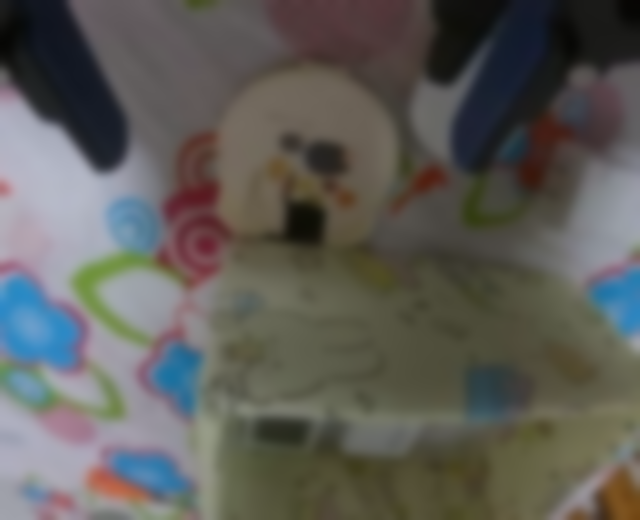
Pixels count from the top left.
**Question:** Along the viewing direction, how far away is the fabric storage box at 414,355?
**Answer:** 140 mm.

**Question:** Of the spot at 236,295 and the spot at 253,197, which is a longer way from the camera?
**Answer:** The spot at 253,197.

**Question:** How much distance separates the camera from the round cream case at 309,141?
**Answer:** 168 mm.

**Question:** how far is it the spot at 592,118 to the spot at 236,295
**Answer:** 184 mm.

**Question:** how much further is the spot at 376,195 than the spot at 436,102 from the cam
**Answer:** 28 mm.

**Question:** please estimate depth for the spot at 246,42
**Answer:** 152 mm.

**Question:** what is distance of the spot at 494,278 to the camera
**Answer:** 199 mm.

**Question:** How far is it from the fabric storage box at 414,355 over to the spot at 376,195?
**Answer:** 74 mm.

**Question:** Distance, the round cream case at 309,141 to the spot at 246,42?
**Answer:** 47 mm.

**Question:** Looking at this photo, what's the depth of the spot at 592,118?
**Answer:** 176 mm.

